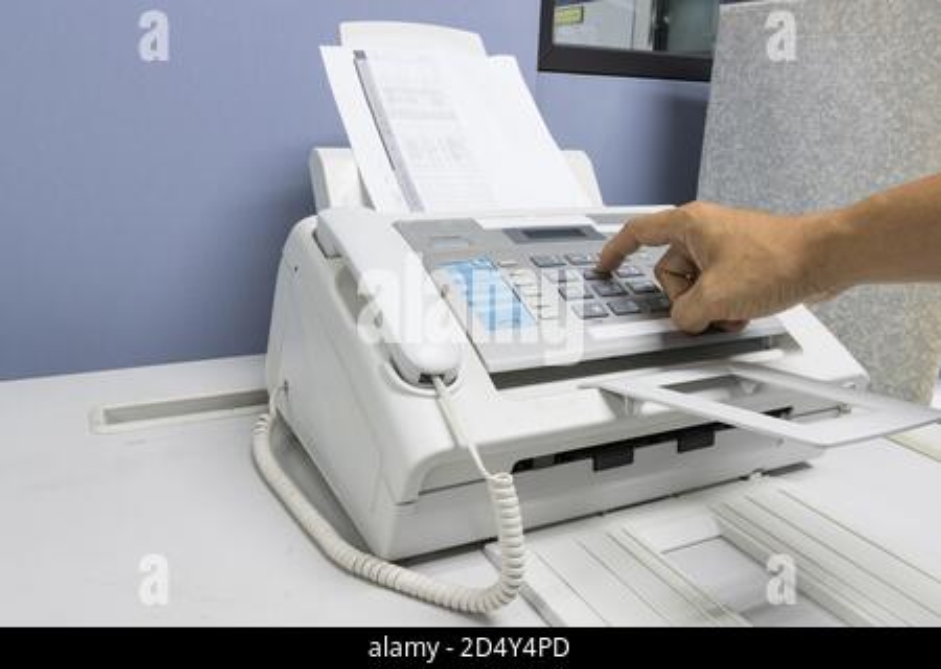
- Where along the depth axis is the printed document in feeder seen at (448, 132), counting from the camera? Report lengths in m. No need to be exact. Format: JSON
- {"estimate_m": 1.09}
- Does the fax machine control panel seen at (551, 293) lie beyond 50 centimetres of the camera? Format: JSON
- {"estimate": true}
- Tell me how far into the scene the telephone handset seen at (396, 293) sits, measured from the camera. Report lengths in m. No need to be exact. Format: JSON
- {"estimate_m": 0.86}
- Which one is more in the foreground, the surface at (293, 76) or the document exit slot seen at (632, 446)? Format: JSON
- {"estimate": "document exit slot seen at (632, 446)"}
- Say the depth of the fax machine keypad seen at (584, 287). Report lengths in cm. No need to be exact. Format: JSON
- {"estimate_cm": 94}
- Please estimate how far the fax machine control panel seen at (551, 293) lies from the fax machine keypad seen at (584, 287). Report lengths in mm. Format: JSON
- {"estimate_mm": 35}
